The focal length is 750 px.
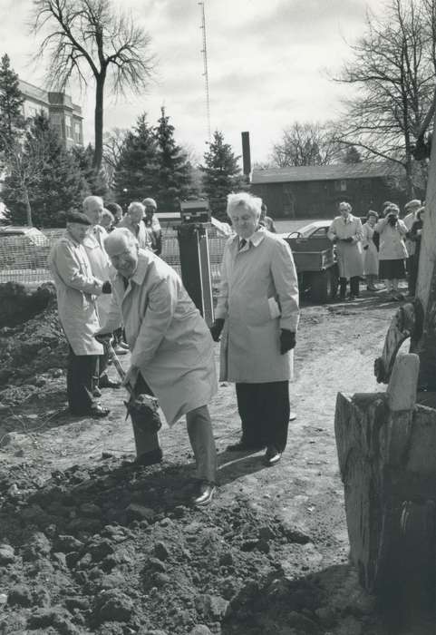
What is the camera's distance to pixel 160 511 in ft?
14.6

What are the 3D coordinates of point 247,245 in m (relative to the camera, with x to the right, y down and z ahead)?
(0.20, -0.50, 5.17)

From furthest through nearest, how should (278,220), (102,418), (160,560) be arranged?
(278,220), (102,418), (160,560)

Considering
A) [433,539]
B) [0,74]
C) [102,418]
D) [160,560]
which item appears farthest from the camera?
[0,74]

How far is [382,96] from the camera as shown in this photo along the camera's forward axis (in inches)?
1377

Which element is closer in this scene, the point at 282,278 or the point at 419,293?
the point at 419,293

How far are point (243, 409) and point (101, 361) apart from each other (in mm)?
2577

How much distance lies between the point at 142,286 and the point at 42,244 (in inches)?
415

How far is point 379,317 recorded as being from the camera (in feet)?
38.1

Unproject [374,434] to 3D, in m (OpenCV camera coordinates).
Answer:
(0.63, 0.47, 3.02)

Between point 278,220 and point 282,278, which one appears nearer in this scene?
point 282,278

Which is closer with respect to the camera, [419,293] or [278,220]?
[419,293]

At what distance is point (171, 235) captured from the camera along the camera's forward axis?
1559 cm

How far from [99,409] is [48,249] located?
27.5 ft

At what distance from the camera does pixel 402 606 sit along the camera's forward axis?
10.6ft

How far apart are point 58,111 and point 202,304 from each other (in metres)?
66.5

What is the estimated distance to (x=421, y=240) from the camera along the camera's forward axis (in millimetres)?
3045

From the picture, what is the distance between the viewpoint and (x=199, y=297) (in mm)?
10086

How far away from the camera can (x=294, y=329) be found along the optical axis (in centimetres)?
505

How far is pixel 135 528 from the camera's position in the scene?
423 centimetres

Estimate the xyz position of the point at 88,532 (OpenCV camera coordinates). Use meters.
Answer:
(-0.74, 1.22, 4.24)

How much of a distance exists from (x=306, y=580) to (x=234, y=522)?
0.74 m

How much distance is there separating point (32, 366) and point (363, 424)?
652 centimetres
